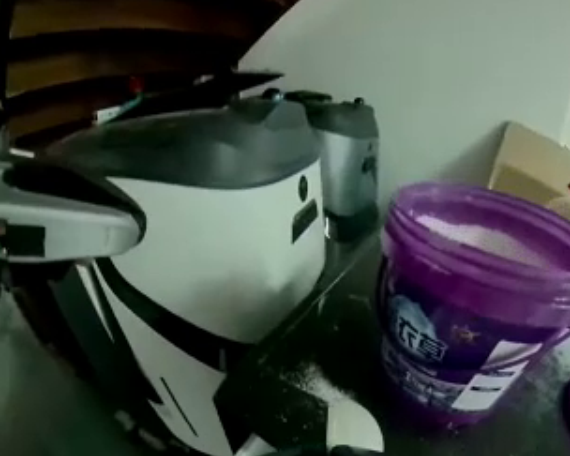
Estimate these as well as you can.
Order the bucket seen at x=480, y=308 and the spot at pixel x=497, y=154 by distance to the camera: which is closest?
Answer: bucket seen at x=480, y=308
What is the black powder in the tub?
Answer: The powder in the tub is white, not black.
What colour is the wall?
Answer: pale grey-white
Range to the spot at pixel x=537, y=239 (mm)?
Answer: 197
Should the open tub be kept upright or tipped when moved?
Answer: Upright
